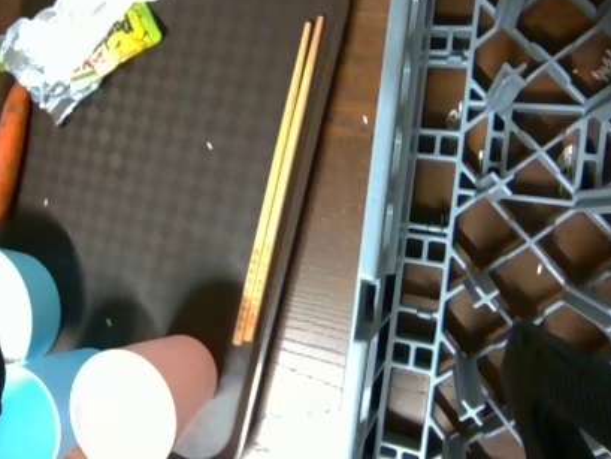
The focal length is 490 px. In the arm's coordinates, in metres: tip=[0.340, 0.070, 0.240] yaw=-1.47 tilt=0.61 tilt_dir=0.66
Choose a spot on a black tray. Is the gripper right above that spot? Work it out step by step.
Black tray: at (139, 205)
Where the gripper would land: (365, 283)
Error right in the image ≈ -0.195 m
Error up in the image ≈ 0.044 m
Image right, in the arm's axes = (cos(yaw), sin(yaw)) = (cos(-1.47), sin(-1.47)) = (0.101, -0.995)
Image up, in the arm's axes = (-sin(yaw), cos(yaw)) = (0.995, 0.101)
Move = error right · image right + error up · image up = -0.195 · (0.101, -0.995) + 0.044 · (0.995, 0.101) = (0.024, 0.198) m
Target = tip + move = (0.340, 0.070) + (0.024, 0.198) = (0.364, 0.268) m
Distance to move = √(0.024² + 0.198²) = 0.199 m
Lined up (within 0.02 m)? 0.199 ≥ 0.02, so no
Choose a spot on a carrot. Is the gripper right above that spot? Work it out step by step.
Carrot: at (0, 172)
Where the gripper would land: (365, 283)
Error right in the image ≈ -0.325 m
Error up in the image ≈ 0.073 m
Image right, in the arm's axes = (cos(yaw), sin(yaw)) = (cos(-1.47), sin(-1.47)) = (0.101, -0.995)
Image up, in the arm's axes = (-sin(yaw), cos(yaw)) = (0.995, 0.101)
Move = error right · image right + error up · image up = -0.325 · (0.101, -0.995) + 0.073 · (0.995, 0.101) = (0.040, 0.331) m
Target = tip + move = (0.340, 0.070) + (0.040, 0.331) = (0.380, 0.401) m
Distance to move = √(0.040² + 0.331²) = 0.333 m
Lined up (within 0.02 m)? 0.333 ≥ 0.02, so no
